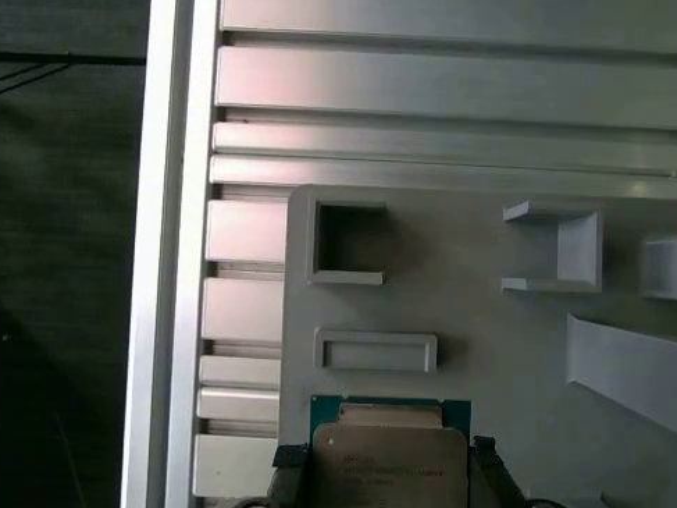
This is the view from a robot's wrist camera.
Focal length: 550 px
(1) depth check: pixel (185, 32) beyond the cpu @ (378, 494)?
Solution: Yep.
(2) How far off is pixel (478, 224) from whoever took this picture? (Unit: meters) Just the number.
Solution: 0.273
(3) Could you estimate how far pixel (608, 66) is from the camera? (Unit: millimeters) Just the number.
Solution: 279
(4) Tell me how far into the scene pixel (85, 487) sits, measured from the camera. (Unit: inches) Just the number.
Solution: 45.2
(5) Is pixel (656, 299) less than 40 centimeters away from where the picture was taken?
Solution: Yep.
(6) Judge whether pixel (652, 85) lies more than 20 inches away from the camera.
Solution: Nope.
